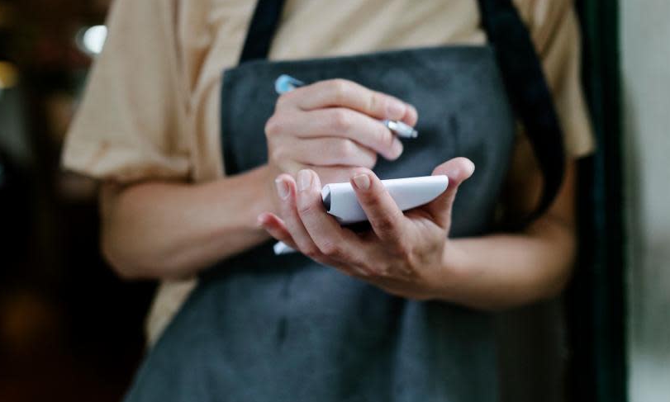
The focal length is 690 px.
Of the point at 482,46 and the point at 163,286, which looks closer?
the point at 482,46

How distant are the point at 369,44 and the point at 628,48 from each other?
0.98 feet

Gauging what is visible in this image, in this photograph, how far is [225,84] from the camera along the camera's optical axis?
569mm

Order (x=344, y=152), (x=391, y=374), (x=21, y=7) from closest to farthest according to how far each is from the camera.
(x=344, y=152)
(x=391, y=374)
(x=21, y=7)

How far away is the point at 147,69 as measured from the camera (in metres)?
0.61

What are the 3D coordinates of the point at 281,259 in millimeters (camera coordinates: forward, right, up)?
(620, -49, -53)

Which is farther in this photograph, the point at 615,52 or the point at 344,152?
the point at 615,52

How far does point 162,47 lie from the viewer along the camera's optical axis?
24.2 inches

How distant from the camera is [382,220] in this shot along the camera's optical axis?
1.32 ft

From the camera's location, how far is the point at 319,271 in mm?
613

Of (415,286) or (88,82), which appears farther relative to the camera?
(88,82)

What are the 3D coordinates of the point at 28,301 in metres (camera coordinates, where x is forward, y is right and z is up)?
(4.30, -1.94, -0.64)

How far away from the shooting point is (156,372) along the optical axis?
2.17 feet

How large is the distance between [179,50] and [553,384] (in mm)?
696

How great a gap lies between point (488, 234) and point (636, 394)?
0.25 meters

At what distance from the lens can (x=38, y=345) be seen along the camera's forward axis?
3.29m

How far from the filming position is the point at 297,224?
0.41 m

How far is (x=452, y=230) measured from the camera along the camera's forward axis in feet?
2.02

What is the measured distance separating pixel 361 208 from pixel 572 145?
1.24ft

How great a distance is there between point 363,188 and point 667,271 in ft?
1.30

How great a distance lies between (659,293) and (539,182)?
151 mm

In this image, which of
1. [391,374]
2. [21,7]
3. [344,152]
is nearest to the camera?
[344,152]

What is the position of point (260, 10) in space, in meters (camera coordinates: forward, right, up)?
(0.58, -0.06, 0.16)
